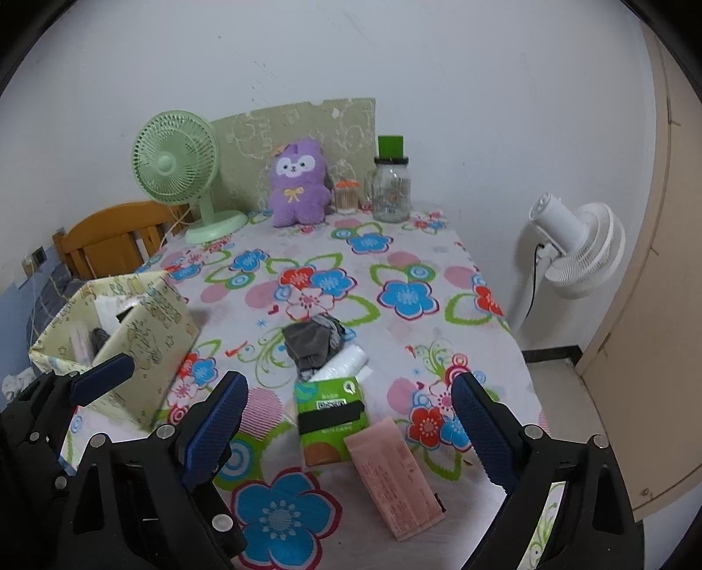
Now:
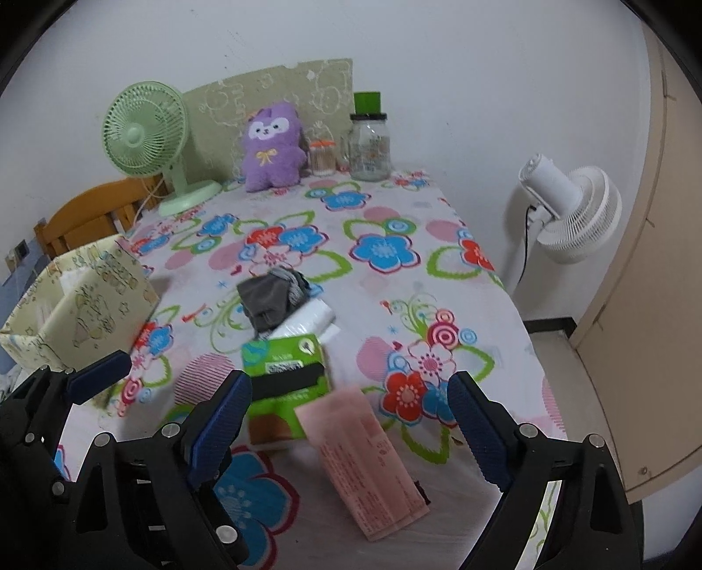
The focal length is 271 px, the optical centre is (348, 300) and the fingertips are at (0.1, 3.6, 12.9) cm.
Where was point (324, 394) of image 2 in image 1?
[365, 426]
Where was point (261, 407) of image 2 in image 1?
[314, 437]
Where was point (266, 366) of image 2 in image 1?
[317, 403]
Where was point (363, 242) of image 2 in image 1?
[389, 288]
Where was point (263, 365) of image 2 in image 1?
[314, 403]
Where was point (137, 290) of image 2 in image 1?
[181, 324]
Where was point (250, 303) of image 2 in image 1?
[296, 346]
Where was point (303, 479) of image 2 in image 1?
[344, 493]
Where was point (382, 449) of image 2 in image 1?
[410, 468]
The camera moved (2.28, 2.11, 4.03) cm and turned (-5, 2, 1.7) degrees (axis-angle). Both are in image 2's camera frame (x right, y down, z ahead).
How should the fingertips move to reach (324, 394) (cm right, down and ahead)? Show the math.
Match in image 1: (365, 426)
Lens distortion: too large to triangulate
Depth by eye ≈ 15.4 cm
Right of the camera ≈ -1.4 cm
Down from the camera ≈ 5.6 cm
From the fingertips = (right, down, depth) - fingertips = (-1.4, 5.6, 15.4) - (0.1, 3.6, 12.9) = (-1.5, 2.0, 2.5) cm
If I closed now, would that point be between the fingertips? no
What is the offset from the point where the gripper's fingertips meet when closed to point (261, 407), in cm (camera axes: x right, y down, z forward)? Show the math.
Match in image 1: (314, 437)
Lens distortion: too large to triangulate
Depth by eye ≈ 14.5 cm
Right of the camera ≈ -5.1 cm
Down from the camera ≈ 6.3 cm
From the fingertips = (right, down, depth) - fingertips = (-5.1, 6.3, 14.5) - (0.1, 3.6, 12.9) = (-5.2, 2.7, 1.6) cm
If I closed now, would that point be between the fingertips? no
